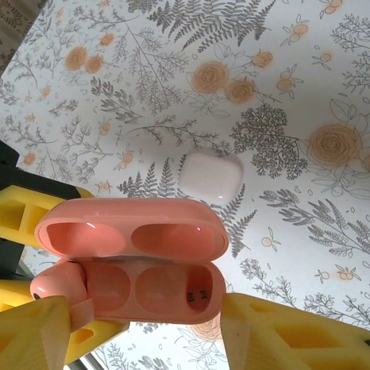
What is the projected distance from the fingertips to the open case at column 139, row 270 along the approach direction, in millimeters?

13 millimeters from the fingertips.

